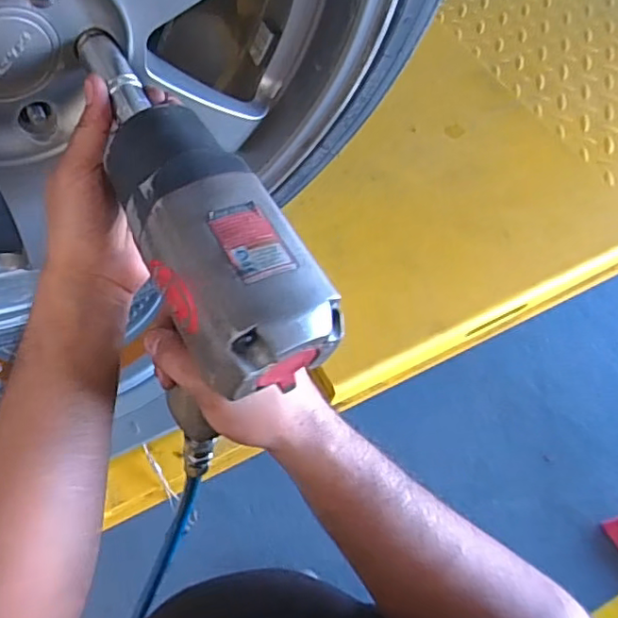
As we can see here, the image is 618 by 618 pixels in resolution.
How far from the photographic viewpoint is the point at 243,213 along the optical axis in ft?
0.90

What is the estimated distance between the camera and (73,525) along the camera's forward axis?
0.33 meters

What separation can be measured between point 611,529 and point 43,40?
5.487 feet

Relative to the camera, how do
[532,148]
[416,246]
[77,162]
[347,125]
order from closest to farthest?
1. [77,162]
2. [347,125]
3. [416,246]
4. [532,148]

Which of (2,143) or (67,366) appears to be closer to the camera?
(67,366)

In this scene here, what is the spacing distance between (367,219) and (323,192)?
63 millimetres

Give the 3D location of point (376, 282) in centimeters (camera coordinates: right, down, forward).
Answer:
(7.1, -3.2, 68.2)

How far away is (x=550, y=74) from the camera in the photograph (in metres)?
0.87

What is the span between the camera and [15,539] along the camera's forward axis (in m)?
0.31

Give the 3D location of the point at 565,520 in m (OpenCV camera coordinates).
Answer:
(0.615, 0.517, 1.636)

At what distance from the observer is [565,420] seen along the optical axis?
1647mm

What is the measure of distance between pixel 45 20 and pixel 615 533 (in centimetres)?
168.4

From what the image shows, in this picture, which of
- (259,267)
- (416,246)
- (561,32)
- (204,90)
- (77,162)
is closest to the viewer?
(259,267)

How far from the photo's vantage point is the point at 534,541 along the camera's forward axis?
1652 mm

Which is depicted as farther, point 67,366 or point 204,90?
point 204,90

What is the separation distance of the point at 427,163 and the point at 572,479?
3.762ft

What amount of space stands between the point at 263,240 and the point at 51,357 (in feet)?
0.51

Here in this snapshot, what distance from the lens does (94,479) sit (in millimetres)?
348

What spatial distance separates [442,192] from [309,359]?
21.08 inches

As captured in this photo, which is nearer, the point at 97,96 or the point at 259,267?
the point at 259,267

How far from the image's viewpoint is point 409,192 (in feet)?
2.49

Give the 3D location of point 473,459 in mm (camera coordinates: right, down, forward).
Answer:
(402, 377, 1629)

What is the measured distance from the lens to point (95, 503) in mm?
349
